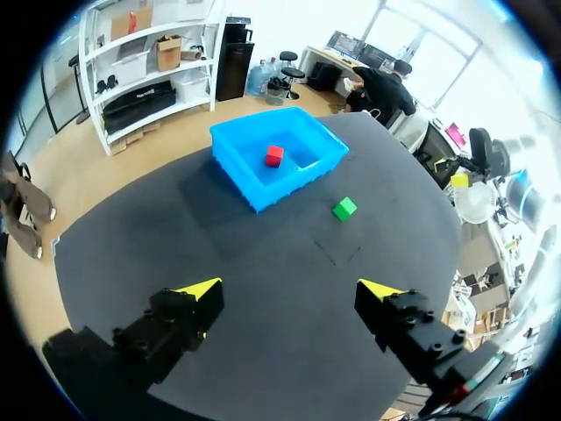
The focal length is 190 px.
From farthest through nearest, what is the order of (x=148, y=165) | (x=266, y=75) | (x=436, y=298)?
(x=266, y=75)
(x=148, y=165)
(x=436, y=298)

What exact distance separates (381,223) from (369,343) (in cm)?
25.5

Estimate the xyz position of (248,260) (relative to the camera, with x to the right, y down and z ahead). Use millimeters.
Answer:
(-59, 68, 261)

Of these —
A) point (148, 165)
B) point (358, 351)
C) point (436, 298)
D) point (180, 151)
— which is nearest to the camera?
point (358, 351)

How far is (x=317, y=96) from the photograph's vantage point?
88.65 inches

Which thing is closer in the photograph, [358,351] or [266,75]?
[358,351]

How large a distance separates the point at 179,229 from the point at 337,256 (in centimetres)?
26.6

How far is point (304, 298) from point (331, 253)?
9.3cm

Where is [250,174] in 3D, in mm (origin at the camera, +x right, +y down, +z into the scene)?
(-54, -57, 251)

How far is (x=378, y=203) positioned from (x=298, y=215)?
0.707 ft

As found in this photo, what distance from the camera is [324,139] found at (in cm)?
37.8

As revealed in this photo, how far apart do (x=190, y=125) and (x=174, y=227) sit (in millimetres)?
1500

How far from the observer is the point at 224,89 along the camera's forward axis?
1.506m

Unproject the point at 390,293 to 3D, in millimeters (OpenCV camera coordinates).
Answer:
(51, 40, 77)

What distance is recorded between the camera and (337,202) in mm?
366

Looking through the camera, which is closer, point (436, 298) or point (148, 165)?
point (436, 298)

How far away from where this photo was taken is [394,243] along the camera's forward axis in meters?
0.360

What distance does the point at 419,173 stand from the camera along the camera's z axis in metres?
0.587

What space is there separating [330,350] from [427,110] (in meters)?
2.868

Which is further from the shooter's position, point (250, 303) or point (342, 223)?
point (342, 223)

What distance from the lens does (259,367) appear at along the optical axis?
0.597ft

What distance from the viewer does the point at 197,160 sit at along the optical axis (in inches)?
12.75

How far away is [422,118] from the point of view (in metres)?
1.866
